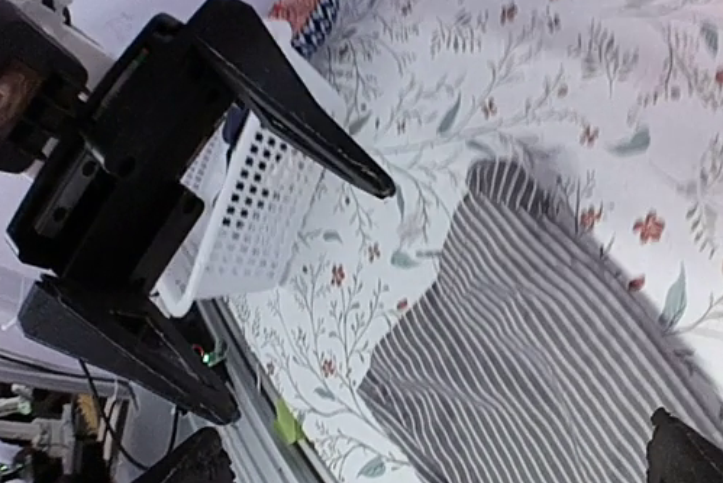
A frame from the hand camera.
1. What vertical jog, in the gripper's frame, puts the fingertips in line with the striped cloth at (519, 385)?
down 120 millimetres
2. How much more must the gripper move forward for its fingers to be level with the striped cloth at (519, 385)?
around 136 millimetres
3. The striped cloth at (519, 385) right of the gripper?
yes
